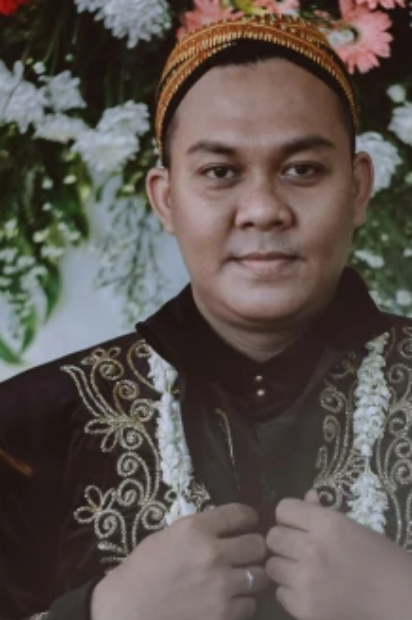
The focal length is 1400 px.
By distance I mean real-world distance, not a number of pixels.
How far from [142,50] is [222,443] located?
0.63 metres

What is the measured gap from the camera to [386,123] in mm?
1825

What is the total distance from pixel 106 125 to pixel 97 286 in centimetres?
21

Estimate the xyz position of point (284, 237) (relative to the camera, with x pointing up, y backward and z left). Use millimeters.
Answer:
(74, -1452, -81)

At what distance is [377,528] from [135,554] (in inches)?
9.7

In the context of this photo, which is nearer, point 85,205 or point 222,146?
point 222,146

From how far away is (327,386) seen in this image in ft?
4.84

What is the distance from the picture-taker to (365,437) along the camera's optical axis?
4.74 feet

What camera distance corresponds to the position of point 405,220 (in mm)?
1798

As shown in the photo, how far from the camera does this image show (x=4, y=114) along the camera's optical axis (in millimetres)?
1873

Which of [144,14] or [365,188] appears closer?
[365,188]

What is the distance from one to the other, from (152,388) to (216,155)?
0.25 m

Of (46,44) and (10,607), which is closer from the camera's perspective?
(10,607)

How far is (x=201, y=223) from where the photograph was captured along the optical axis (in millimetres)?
1472

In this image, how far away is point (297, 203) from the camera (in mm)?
1456

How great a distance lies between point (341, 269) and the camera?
1499 mm

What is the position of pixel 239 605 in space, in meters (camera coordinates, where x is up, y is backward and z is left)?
(-0.29, -1.37, -0.03)

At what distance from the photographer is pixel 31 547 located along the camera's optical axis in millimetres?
1493

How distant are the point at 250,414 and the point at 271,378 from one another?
4 cm

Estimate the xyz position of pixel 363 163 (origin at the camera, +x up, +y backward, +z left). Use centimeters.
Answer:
(16, -153, -17)

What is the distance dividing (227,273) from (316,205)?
116 millimetres
